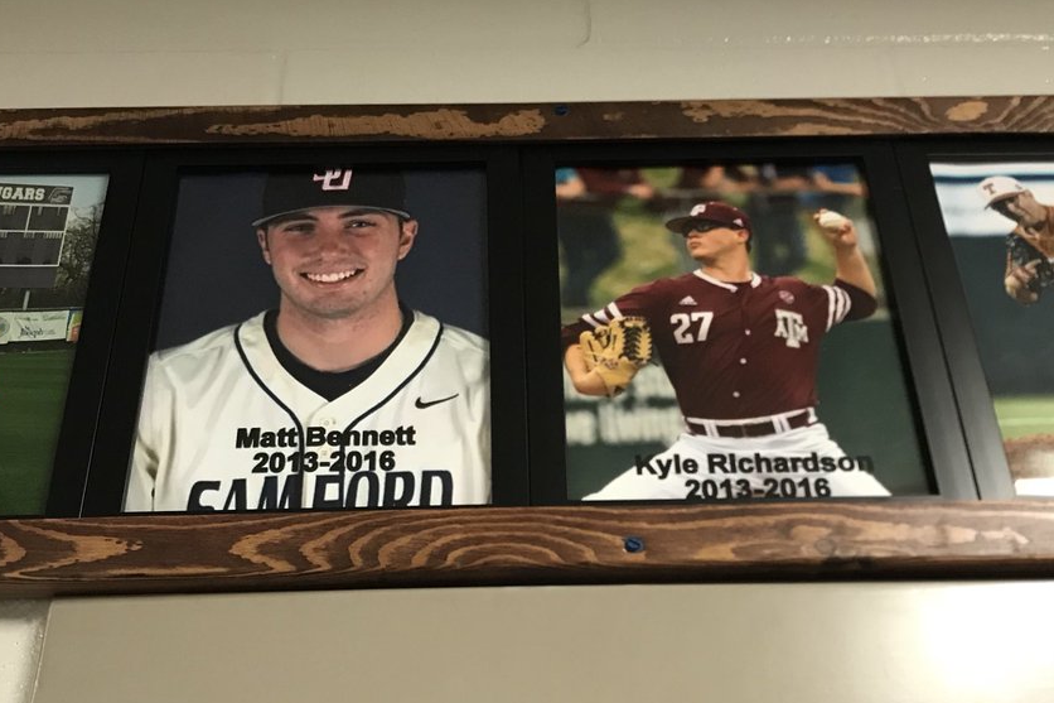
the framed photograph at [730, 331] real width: 10.0 inches
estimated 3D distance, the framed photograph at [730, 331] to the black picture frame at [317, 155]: 11.3 inches
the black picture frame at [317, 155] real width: 9.4 inches
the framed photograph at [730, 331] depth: 33.3 inches
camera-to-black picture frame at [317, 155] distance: 36.2 inches
